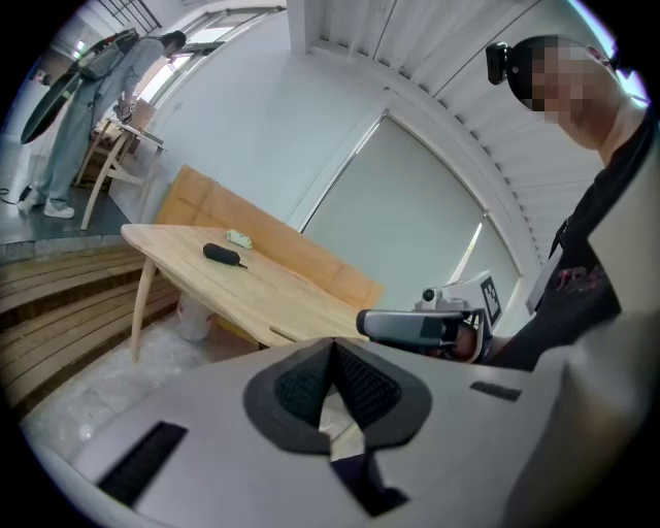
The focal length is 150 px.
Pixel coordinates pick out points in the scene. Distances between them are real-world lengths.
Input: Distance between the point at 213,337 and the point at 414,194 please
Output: 202.3 cm
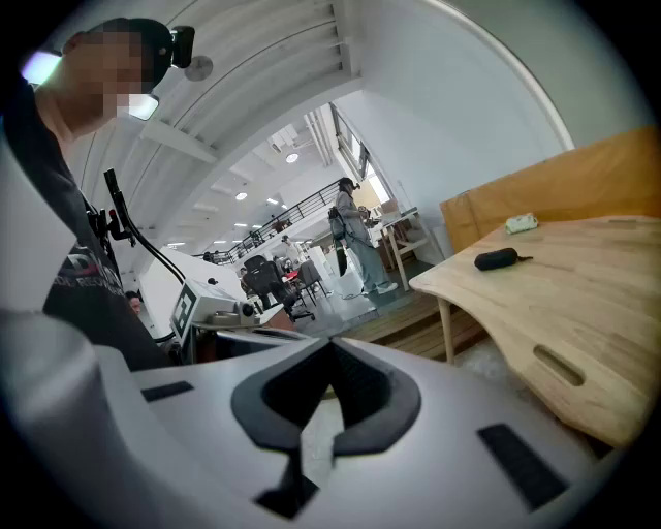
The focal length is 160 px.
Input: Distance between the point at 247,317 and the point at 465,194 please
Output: 139.5 cm
